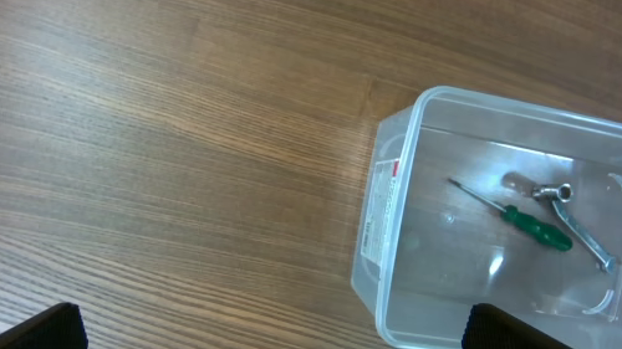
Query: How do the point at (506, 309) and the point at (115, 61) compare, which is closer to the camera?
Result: the point at (115, 61)
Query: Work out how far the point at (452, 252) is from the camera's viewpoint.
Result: around 0.395 m
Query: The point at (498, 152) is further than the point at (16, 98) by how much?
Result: around 0.088 m
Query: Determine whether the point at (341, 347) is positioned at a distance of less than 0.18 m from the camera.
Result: no
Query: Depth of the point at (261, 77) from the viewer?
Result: around 0.357 m
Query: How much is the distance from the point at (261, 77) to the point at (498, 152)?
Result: around 0.238 m
